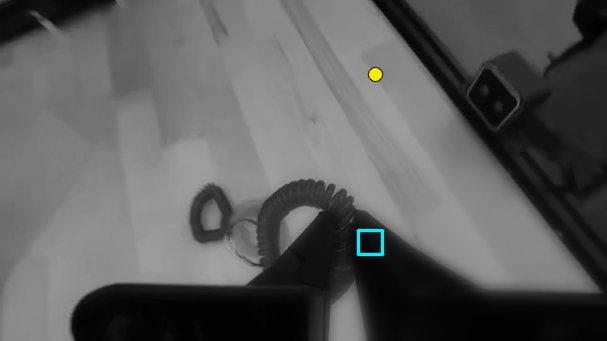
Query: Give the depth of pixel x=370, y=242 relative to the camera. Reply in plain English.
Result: Along the camera's viewing axis, pixel x=370, y=242 is 7.9 centimetres out.
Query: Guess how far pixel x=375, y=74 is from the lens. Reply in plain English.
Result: Relative to the camera, pixel x=375, y=74 sits at a depth of 31.5 centimetres.
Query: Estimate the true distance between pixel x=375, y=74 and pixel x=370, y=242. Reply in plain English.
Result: The distance separating pixel x=375, y=74 and pixel x=370, y=242 is roughly 27.0 centimetres.
